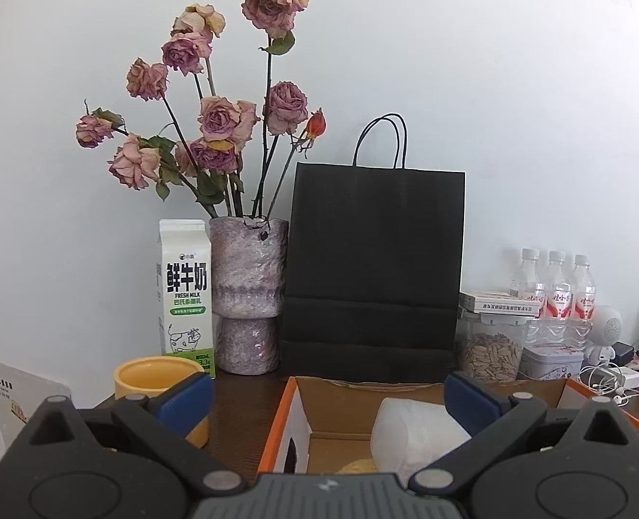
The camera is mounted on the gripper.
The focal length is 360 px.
Prompt: In the actual world, point (68, 188) is how far from the yellow mug @ (152, 378) (cm)?
Response: about 58.5 centimeters

Prompt: Say which is nearer to the lens: point (82, 260) or the translucent white plastic container @ (416, 431).
Response: the translucent white plastic container @ (416, 431)

Prompt: which is nearer, the yellow mug @ (152, 378) or the milk carton @ (184, 295)
Response: the yellow mug

Prompt: Okay, point (68, 188) versus point (303, 190): which one's closer to the camera?
Response: point (303, 190)

Prompt: quick check: point (206, 398) or point (417, 349) closer to cam?
Response: point (206, 398)

Prompt: Please determine how far apart the milk carton @ (184, 295) and point (82, 260) are. Answer in cm.
Response: about 38.7 centimeters

Prompt: Point (89, 177) — depth (cm)?
Response: about 66.0 centimeters

